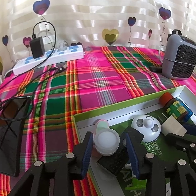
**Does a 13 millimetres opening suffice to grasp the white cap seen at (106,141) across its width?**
No.

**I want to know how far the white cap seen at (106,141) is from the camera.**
Roughly 108 millimetres from the viewpoint.

